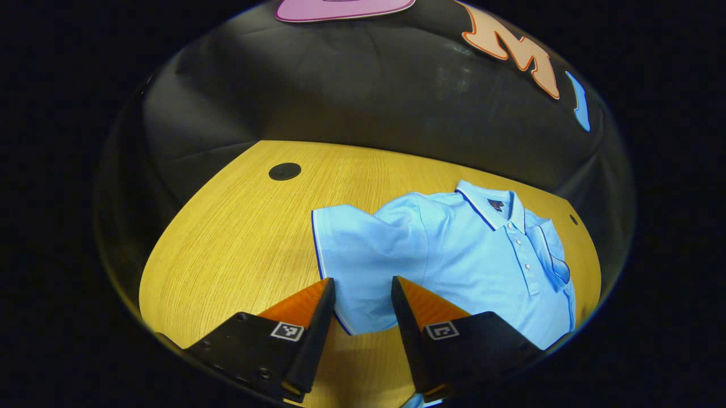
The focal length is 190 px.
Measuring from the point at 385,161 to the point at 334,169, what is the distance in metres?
0.100

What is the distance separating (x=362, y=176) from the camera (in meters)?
0.280

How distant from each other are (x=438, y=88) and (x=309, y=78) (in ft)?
0.763

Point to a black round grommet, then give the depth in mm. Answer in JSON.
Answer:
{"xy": [284, 170], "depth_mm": 264}

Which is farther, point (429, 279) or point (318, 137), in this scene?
point (318, 137)

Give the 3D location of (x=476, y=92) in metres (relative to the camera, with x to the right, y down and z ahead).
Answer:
(0.216, -0.251, 0.221)

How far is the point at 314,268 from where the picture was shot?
0.161 m

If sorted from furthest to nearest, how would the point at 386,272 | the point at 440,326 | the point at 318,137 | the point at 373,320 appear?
the point at 318,137, the point at 386,272, the point at 373,320, the point at 440,326

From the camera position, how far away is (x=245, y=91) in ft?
0.784

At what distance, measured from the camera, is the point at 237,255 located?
155 millimetres

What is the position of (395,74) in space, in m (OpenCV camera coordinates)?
(0.058, -0.264, 0.226)

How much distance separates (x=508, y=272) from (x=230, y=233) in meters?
0.345

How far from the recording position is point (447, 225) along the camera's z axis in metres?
0.211

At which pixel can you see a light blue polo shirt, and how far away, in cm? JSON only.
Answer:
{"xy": [476, 260], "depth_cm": 17.7}

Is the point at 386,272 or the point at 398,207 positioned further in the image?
the point at 398,207

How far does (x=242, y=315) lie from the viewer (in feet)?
0.208

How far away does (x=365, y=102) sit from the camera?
0.904 feet

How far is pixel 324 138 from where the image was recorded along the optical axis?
0.341 metres

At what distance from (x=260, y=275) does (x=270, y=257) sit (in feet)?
0.080

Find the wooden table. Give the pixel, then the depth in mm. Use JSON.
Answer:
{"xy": [239, 226], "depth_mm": 180}
